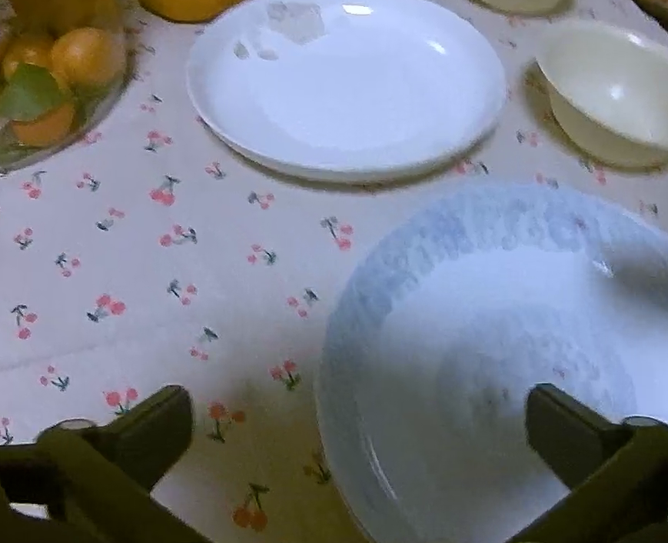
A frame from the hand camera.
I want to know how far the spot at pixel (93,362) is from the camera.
Depth: 220 millimeters.
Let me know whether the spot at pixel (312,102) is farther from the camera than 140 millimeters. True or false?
true
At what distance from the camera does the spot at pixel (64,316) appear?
The spot at pixel (64,316) sits about 231 millimeters away.
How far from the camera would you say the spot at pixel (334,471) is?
I'd say 167 millimeters.
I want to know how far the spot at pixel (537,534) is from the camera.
About 64 millimeters from the camera.
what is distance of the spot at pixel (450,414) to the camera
I'd estimate 206 millimeters.
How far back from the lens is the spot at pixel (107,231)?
About 256 millimeters.
